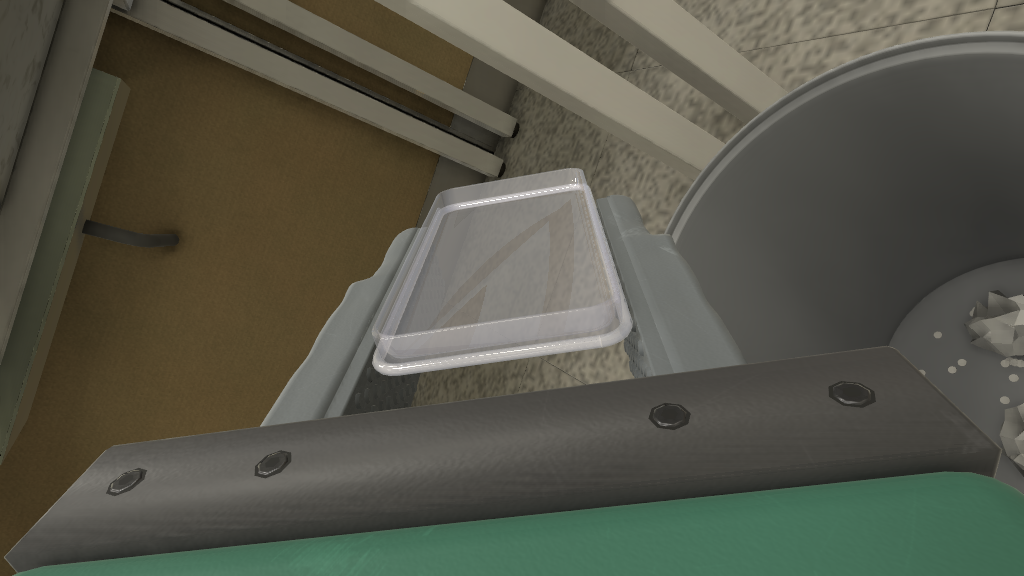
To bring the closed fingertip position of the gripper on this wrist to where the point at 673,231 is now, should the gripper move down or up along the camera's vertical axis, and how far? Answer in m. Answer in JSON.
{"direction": "up", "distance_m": 0.025}

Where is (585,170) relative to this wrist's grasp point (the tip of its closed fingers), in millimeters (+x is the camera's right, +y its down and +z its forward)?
(125, -188, 788)

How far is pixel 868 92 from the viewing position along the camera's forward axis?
31.5 centimetres

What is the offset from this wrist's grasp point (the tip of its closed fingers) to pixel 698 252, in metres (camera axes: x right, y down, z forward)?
(0.128, -0.011, 0.207)

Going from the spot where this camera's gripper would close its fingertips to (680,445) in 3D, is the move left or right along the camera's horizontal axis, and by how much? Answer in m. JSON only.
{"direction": "right", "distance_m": 0.017}

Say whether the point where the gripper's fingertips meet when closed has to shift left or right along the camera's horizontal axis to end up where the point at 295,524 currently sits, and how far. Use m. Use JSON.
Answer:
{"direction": "left", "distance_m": 0.026}

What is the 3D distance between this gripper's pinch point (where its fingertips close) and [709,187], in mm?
233

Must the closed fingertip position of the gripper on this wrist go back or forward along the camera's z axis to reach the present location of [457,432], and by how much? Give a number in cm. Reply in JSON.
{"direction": "back", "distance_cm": 11.3}

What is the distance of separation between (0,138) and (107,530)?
74.0cm

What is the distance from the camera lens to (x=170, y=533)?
6.5cm

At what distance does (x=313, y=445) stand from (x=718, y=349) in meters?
0.065

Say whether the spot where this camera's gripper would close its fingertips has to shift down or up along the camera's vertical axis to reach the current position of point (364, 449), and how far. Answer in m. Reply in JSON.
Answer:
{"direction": "down", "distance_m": 0.034}

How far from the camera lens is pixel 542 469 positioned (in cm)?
6.4

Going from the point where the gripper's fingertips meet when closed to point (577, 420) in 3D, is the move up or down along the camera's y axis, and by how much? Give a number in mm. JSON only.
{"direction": "down", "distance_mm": 30}

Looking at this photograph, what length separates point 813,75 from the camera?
656mm

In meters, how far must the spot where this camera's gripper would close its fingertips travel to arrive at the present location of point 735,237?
0.267

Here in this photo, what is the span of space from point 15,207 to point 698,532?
2.888 ft

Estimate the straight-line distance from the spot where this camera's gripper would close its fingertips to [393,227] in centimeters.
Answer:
104.8

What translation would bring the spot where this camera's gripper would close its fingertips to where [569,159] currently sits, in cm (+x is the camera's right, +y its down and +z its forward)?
(10.2, -21.8, 83.7)

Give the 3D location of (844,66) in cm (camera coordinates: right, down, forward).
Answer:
(18.0, -12.0, 30.6)
